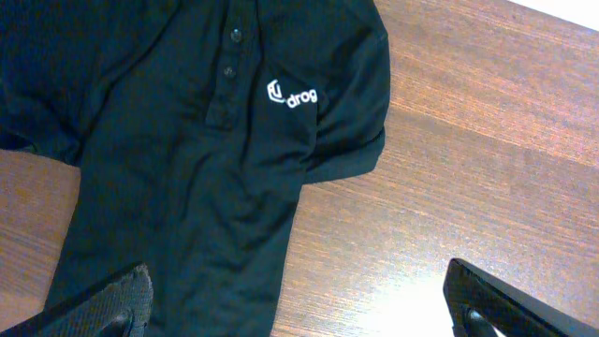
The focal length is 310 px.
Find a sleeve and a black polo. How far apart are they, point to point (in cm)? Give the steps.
Sleeve: pixel (354, 104), depth ~ 29.4 cm
Black polo: pixel (209, 102), depth ~ 29.0 cm
Gap in the image plane ~ 13.9 cm
Depth gap = 29.4 - 29.0 = 0.4 cm
Total distance = sqrt(gap in the image plane**2 + depth gap**2) = sqrt(13.9**2 + 0.4**2) = 13.9 cm
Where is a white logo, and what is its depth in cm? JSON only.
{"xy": [309, 96], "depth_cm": 28.9}
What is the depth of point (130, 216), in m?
0.287
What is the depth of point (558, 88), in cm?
33.5
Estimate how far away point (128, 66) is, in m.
0.282
